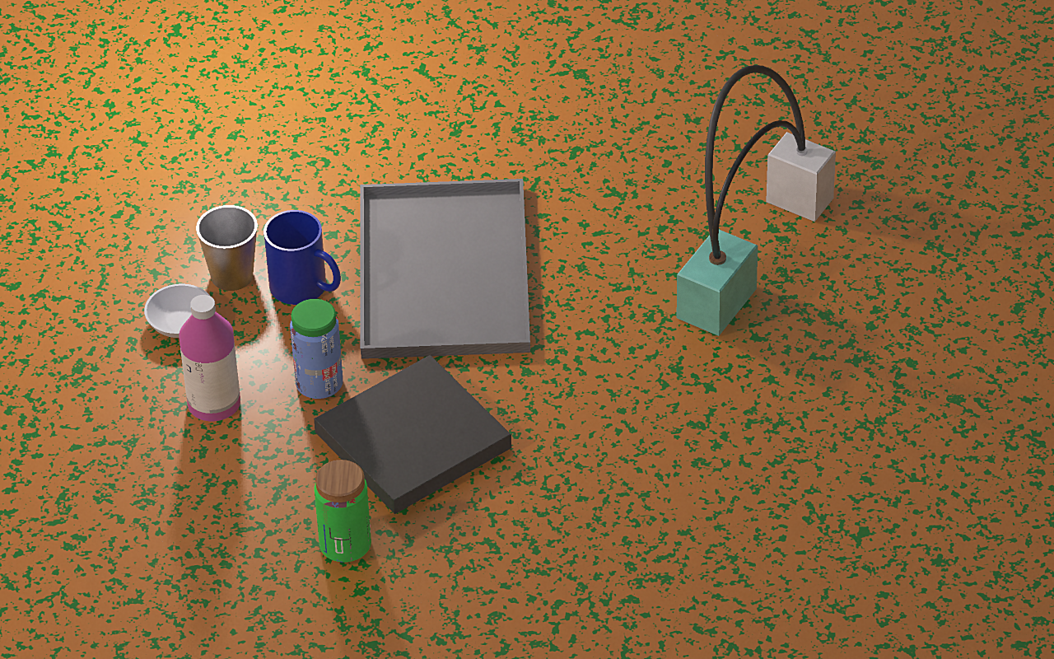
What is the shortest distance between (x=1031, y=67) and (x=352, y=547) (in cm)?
126.3

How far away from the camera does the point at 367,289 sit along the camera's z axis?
5.066 m

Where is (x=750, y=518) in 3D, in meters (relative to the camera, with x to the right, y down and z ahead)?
(0.275, 0.233, 4.782)

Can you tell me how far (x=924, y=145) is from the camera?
5236mm

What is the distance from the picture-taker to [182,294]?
5046mm

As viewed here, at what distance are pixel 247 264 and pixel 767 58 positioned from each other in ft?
2.683

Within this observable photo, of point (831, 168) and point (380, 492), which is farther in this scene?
point (831, 168)

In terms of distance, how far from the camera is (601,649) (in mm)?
4644

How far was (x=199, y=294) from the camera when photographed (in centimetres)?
503.8

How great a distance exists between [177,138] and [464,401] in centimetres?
65.3

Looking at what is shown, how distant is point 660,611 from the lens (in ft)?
15.363

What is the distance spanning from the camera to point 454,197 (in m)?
5.182

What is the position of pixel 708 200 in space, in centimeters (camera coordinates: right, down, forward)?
(23.1, -16.4, 493.7)

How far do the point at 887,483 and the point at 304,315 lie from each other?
756 millimetres

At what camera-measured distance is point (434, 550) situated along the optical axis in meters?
4.757

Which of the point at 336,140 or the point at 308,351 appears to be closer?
the point at 308,351
